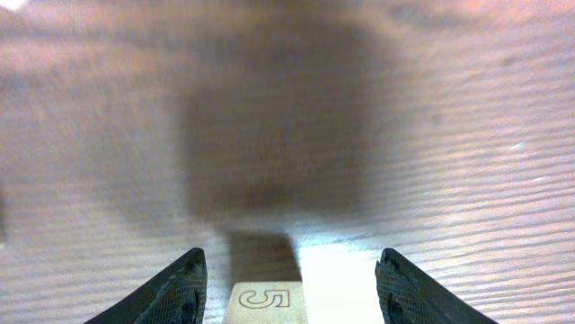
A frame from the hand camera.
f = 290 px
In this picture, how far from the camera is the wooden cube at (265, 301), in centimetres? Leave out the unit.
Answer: 10.9
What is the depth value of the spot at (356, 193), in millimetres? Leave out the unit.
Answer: 123
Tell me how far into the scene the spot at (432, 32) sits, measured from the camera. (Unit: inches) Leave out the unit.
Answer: 4.7
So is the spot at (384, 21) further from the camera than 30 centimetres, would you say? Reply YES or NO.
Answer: NO
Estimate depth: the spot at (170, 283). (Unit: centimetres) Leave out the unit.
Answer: 7.3
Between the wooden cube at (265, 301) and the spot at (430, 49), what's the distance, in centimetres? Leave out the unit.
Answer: 12.0
